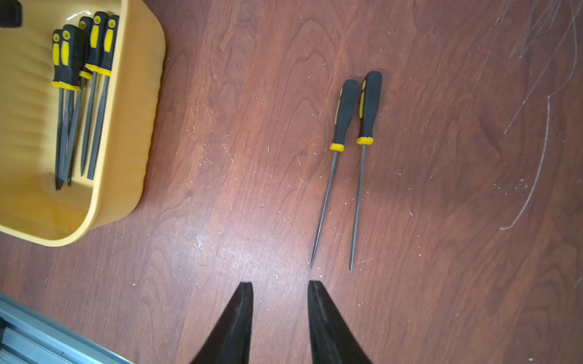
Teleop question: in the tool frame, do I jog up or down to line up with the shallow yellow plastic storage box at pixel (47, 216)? down
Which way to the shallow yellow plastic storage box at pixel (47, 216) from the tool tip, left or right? left
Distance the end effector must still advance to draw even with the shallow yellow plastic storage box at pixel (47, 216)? 11.2 cm
